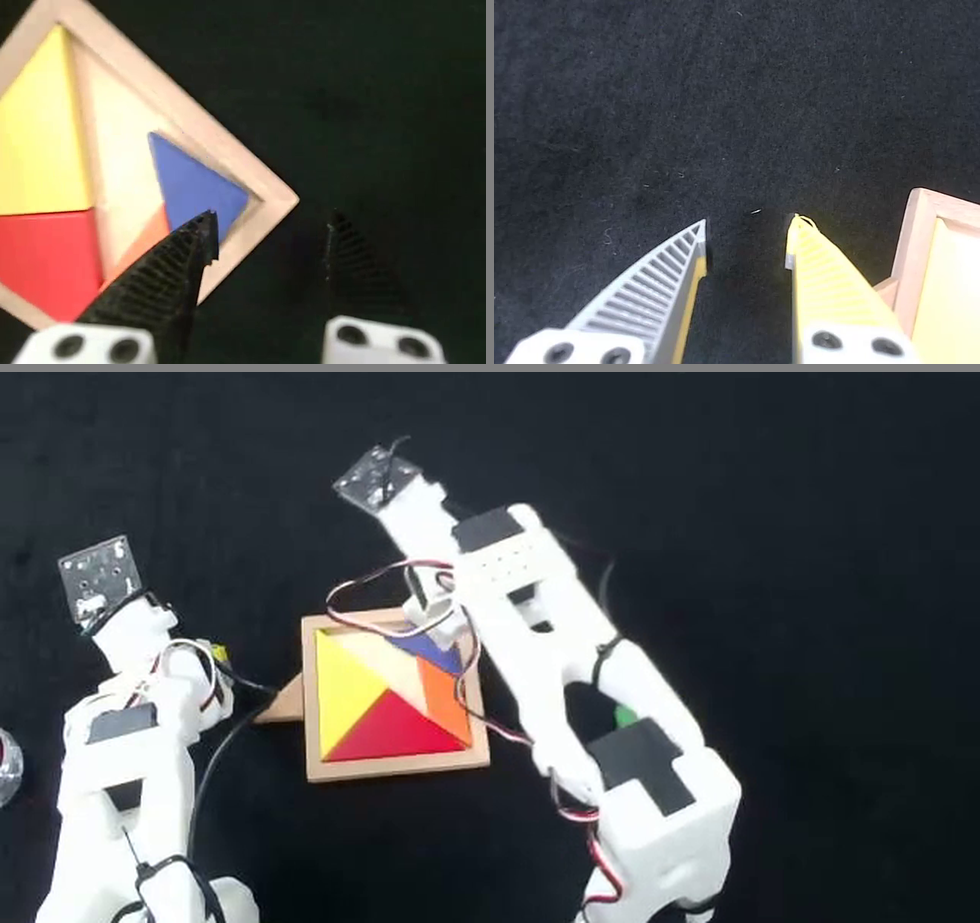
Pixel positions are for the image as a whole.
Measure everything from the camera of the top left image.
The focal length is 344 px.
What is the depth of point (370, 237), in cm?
16.1
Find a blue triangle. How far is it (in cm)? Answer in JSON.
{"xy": [193, 186], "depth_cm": 14.4}
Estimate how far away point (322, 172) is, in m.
0.151
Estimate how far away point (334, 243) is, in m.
0.110
